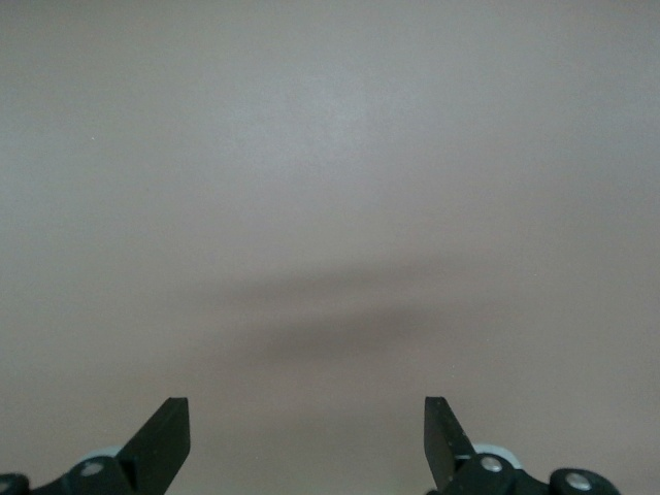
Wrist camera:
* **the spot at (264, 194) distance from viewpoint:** 56.2 centimetres
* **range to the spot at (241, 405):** 61.7 centimetres
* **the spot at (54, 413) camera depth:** 61.5 centimetres
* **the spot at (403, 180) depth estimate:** 56.1 centimetres
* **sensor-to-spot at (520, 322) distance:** 60.0 centimetres
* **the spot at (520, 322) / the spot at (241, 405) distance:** 44.4 centimetres
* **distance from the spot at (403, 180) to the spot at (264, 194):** 19.6 centimetres
